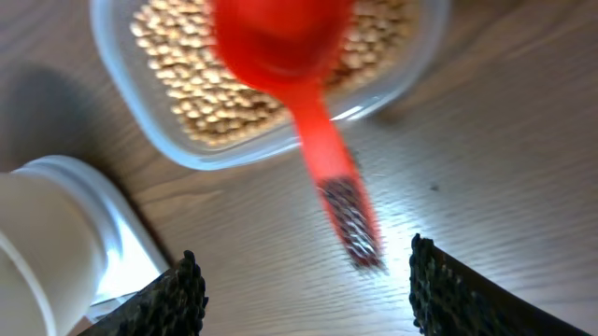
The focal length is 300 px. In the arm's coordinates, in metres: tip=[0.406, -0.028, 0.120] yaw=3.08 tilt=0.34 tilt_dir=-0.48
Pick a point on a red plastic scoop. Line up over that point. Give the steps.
Red plastic scoop: at (278, 35)
Where the gripper would land: (329, 212)
Error right in the image ≈ -0.032 m
Error up in the image ≈ 0.079 m
Image right, in the arm's axes = (cos(yaw), sin(yaw)) = (cos(3.08), sin(3.08)) = (-0.998, 0.062)
Image up, in the arm's axes = (-sin(yaw), cos(yaw)) = (-0.062, -0.998)
Move = error right × image right + error up × image up = -0.032 × (-0.998, 0.062) + 0.079 × (-0.062, -0.998) = (0.027, -0.081) m
Goal = tip + move = (0.406, -0.028) + (0.027, -0.081) = (0.433, -0.109) m
Distance to move = √(0.027² + (-0.081)²) = 0.085 m
Lined up to begin with (within 0.02 m)? 0.085 ≥ 0.02, so no
